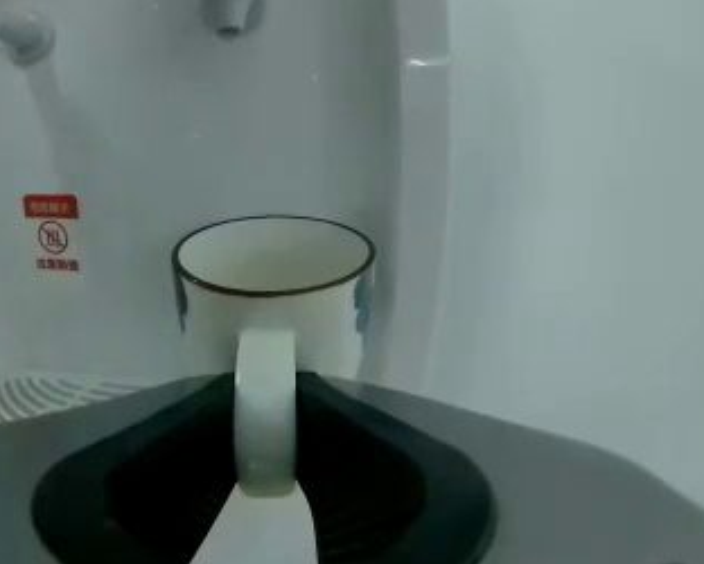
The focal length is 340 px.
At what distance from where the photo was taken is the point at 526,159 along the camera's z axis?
0.228 m

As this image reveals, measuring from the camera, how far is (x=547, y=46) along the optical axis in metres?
0.202

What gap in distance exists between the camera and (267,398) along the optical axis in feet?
0.323

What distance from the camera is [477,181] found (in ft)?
0.732

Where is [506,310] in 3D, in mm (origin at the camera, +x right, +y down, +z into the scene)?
(120, 24, 269)

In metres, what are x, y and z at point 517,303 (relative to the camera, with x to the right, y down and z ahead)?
(0.130, 0.019, 0.270)

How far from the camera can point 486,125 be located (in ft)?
0.693

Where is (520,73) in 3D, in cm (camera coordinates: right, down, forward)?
(12.3, -13.5, 20.4)

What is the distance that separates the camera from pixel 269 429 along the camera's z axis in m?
0.097

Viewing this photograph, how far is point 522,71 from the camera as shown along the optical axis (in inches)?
8.04

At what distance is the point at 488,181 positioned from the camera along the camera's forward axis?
0.226 metres

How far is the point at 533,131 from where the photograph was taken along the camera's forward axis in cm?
22.2
